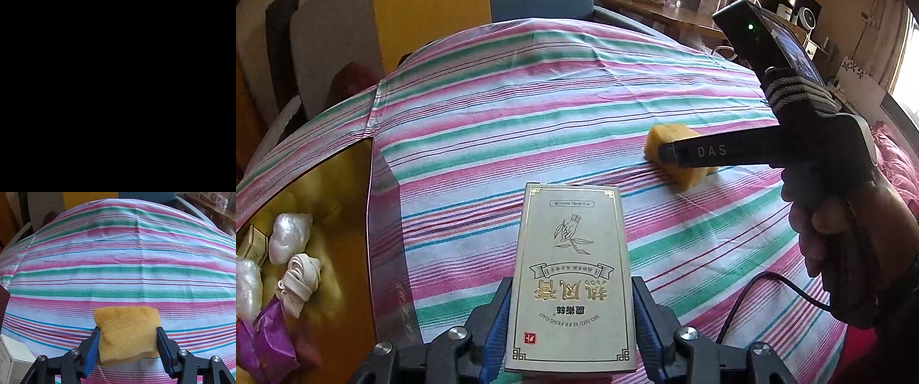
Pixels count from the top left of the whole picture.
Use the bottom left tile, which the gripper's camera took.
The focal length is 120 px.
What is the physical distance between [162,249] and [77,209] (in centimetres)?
29.6

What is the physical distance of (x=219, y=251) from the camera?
20.0 cm

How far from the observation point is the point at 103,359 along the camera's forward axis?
0.319ft

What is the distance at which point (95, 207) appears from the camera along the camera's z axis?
0.829ft

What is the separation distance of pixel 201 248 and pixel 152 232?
11.8 cm

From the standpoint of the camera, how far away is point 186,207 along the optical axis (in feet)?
1.469

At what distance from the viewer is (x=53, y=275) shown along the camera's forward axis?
19.7cm

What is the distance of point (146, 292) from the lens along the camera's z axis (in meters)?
0.159

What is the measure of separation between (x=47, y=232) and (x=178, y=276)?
14.57 inches

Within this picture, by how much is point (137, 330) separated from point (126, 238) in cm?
19.0

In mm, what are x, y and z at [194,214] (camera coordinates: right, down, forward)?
(342, -356, 380)

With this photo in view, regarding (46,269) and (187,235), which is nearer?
(46,269)

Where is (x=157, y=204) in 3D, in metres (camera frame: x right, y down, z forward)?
(0.109, -0.253, 0.272)

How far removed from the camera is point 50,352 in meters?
0.120

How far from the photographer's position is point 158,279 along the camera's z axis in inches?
6.63

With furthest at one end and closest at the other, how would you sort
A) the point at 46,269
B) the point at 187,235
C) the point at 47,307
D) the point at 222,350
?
the point at 187,235 → the point at 46,269 → the point at 47,307 → the point at 222,350

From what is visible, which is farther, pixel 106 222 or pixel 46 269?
pixel 106 222

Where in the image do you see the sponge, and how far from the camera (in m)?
[128, 334], 0.102 m
